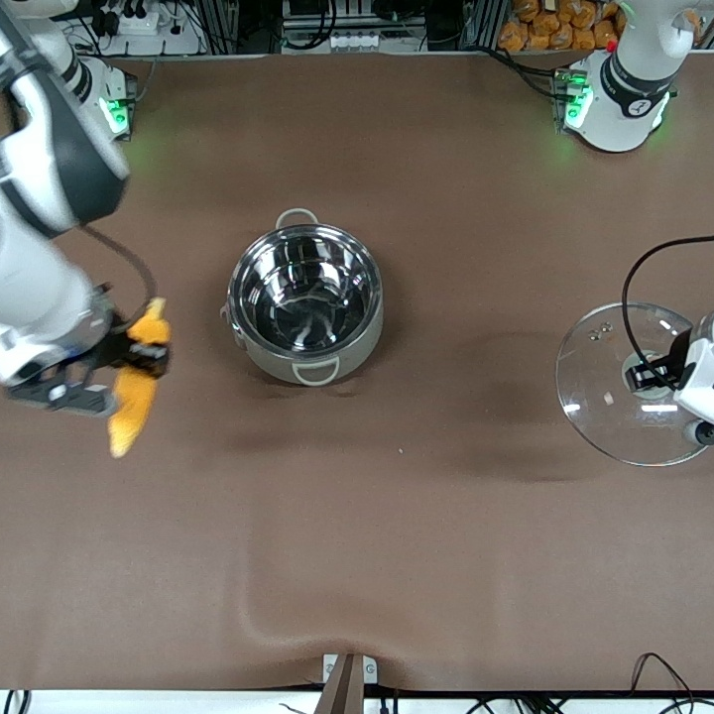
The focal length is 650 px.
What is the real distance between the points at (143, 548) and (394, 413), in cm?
45.4
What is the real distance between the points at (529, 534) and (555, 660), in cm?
18.1
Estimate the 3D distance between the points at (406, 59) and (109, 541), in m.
1.070
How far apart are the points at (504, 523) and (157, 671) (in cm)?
56.6
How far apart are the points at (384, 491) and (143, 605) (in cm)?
40.7
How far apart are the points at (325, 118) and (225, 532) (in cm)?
80.3
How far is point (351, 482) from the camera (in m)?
1.050
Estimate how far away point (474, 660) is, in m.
0.953
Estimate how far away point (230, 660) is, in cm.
96.1
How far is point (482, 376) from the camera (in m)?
1.107
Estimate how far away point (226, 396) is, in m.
1.108
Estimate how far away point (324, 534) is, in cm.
102.2
